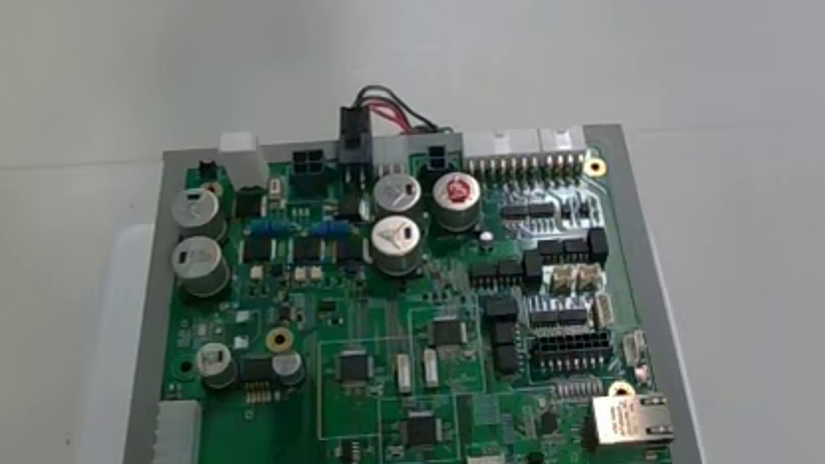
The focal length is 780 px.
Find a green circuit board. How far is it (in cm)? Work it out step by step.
Position in the image: (510, 348)
Opposite edges: (166, 338), (638, 313)
Apparent size = sqrt((638 - 166)^2 + (338 - 313)^2) = 473 px
Actual size: about 16.9 cm
Depth = focal length * actual size / apparent size = 780 * 16.9 / 473 = 27.9 cm
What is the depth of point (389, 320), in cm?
28.2
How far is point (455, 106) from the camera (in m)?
0.527
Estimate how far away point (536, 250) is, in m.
0.291
